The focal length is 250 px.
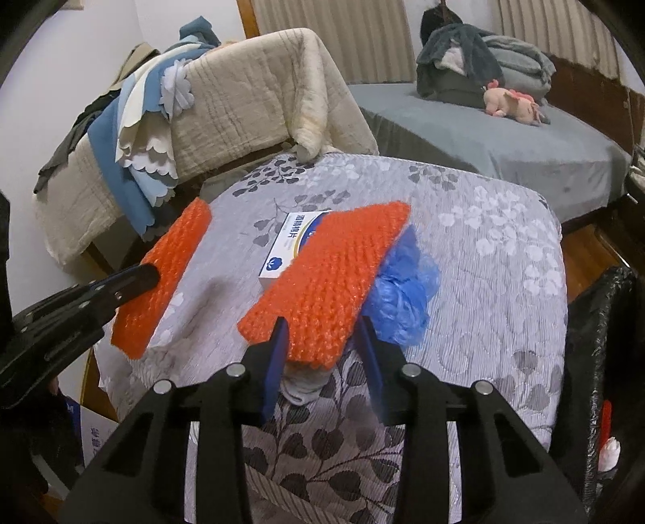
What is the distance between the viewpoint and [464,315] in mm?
191

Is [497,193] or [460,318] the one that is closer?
[460,318]

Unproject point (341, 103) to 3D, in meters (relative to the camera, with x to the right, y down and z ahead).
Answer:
(0.043, -0.381, 0.498)

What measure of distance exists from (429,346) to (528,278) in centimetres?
13.7

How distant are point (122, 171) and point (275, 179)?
1.137 ft

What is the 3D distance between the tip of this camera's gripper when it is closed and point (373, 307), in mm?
48

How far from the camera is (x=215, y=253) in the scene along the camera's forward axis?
32.1 cm

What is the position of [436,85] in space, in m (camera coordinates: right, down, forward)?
(0.650, -1.027, 1.035)

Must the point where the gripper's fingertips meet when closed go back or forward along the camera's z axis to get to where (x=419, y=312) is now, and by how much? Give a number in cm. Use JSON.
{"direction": "forward", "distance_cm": 3.6}

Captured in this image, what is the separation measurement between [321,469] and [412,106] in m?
1.249

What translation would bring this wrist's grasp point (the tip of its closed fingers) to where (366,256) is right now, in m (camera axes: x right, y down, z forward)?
(0.026, -0.041, 0.022)

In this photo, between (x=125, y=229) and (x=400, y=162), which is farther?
(x=125, y=229)

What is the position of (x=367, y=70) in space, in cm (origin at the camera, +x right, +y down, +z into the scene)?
(44.6, -194.6, 189.7)

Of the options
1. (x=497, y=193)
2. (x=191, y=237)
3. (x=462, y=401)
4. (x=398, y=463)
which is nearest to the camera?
(x=462, y=401)

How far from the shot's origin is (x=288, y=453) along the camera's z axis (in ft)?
0.462

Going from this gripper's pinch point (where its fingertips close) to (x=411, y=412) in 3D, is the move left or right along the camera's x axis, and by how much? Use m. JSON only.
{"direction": "right", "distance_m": 0.026}

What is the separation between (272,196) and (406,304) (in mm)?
308

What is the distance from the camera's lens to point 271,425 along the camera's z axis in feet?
0.521

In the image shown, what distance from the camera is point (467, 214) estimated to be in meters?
0.280

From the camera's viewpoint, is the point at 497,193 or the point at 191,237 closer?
the point at 191,237

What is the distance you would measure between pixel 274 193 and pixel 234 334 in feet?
0.865

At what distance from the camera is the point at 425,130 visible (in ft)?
2.255

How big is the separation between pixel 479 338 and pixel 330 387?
5.16 inches

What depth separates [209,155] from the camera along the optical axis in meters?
0.491

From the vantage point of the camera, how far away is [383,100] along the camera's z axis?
1.100 meters

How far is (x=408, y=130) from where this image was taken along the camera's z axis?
2.449ft

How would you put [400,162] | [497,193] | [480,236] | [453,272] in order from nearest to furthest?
[453,272] < [480,236] < [497,193] < [400,162]
